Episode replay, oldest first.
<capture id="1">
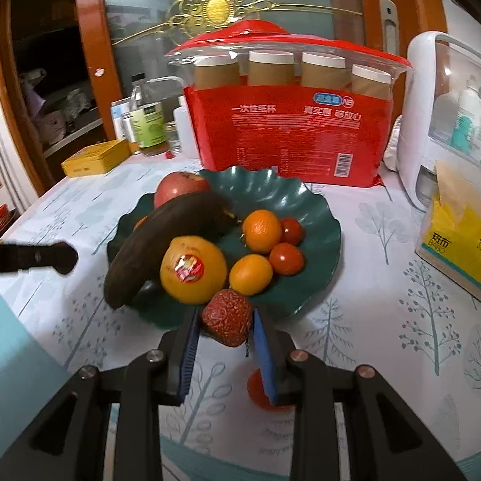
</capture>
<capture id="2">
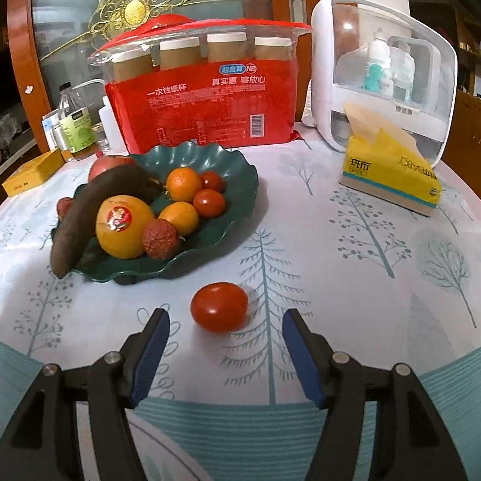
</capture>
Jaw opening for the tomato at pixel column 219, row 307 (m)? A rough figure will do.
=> ~0.04 m
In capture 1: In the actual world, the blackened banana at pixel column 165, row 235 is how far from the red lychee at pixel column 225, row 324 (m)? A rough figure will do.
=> ~0.10 m
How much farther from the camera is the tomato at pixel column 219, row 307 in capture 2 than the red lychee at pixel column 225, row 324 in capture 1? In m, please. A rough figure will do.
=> 0.02 m
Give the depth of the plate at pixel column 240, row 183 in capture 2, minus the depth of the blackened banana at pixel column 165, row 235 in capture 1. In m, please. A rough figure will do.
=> 0.06 m
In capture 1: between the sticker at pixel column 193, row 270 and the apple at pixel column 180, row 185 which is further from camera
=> the apple
